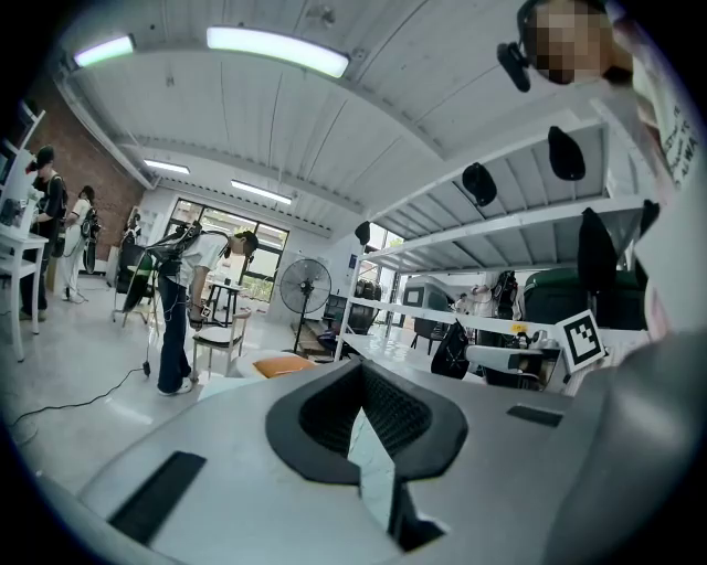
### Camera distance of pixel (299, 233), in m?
About 4.519 metres from the camera.

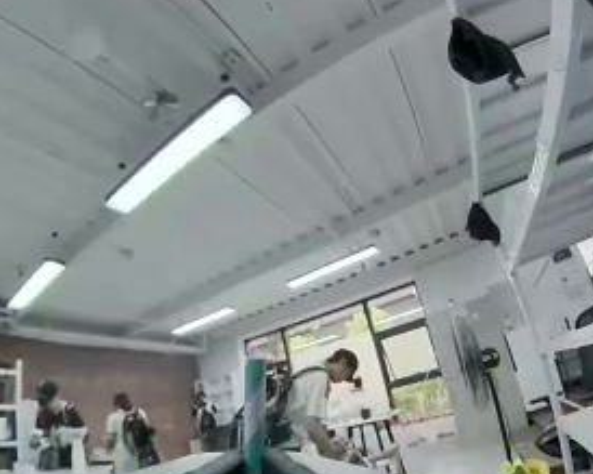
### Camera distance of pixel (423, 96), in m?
About 2.506 metres from the camera.

